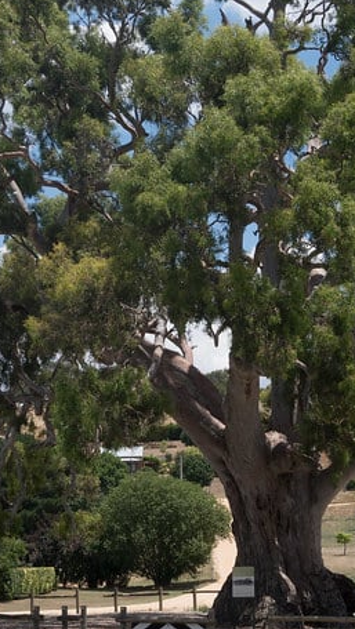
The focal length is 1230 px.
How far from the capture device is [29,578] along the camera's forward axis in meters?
59.8

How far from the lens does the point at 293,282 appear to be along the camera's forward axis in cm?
2515

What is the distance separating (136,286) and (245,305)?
2.96 m

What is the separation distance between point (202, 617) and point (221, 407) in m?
6.84

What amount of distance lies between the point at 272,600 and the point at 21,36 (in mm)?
15634

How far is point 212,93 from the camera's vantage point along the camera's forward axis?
90.4 feet

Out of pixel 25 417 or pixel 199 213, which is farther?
pixel 25 417

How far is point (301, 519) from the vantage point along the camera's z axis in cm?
3127

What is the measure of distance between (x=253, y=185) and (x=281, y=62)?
145 inches

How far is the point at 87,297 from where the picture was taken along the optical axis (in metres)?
26.7

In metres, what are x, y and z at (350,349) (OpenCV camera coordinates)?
(3.49, 0.71, 24.69)

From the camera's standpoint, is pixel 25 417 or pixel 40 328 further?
pixel 25 417

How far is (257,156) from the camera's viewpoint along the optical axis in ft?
82.3

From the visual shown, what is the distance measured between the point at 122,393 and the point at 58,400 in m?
5.10

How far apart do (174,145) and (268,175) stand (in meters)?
2.86

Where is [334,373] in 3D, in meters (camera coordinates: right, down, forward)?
(3.23, 1.21, 25.06)

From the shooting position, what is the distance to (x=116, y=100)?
32032 millimetres

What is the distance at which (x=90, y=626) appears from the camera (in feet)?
114

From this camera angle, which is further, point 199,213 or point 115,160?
point 115,160

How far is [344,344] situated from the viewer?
24.6 metres

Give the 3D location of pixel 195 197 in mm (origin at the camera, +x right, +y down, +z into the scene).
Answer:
(371, -2385, 25163)
